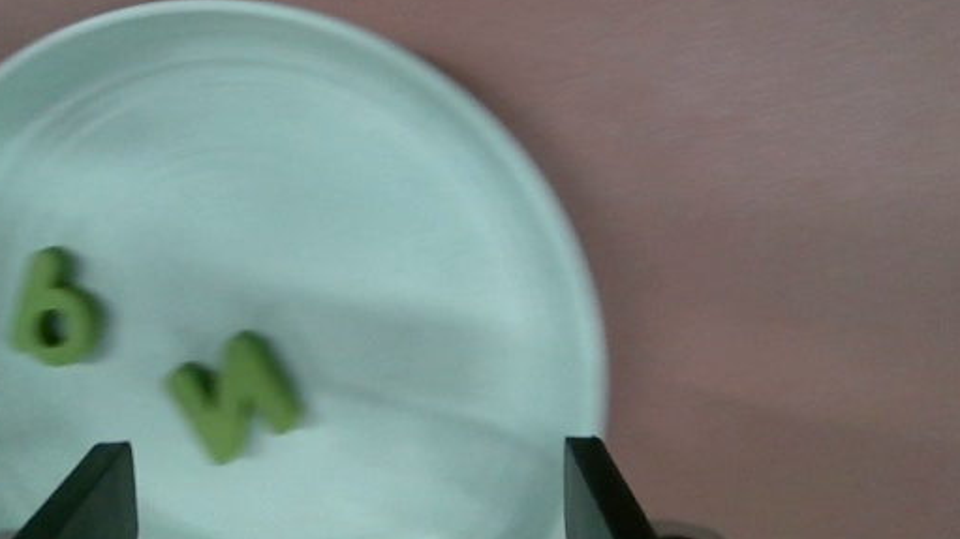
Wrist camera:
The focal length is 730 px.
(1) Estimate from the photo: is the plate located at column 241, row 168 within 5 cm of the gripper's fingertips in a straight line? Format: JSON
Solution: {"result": false}
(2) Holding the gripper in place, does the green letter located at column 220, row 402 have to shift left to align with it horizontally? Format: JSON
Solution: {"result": false}
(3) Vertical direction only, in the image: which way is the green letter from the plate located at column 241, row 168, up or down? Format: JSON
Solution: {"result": "down"}
